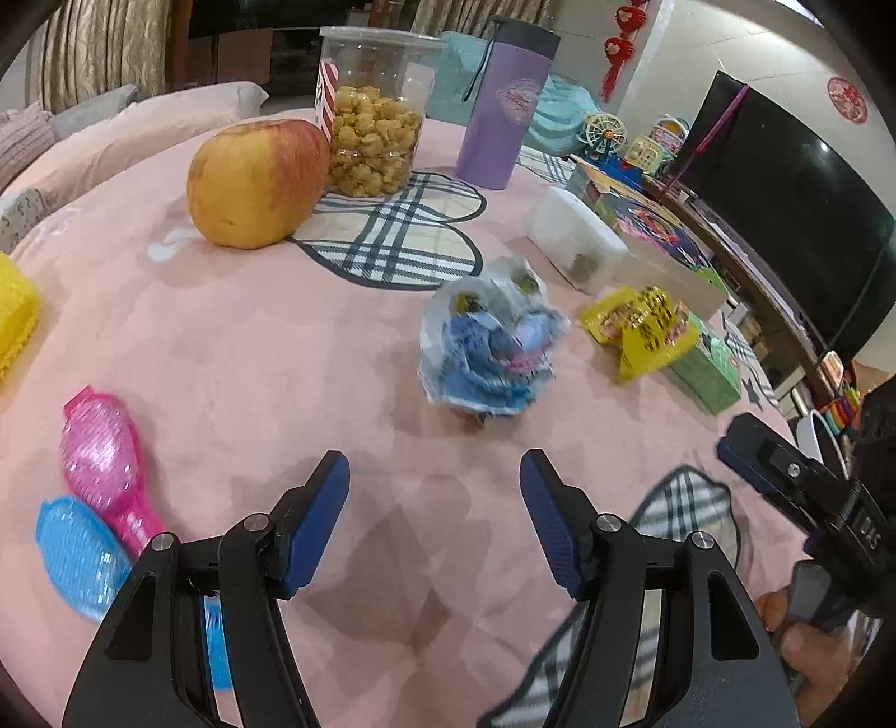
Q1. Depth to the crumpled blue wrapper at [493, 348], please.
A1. 14.0 centimetres

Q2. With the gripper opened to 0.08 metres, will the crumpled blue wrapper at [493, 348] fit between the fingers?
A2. Yes

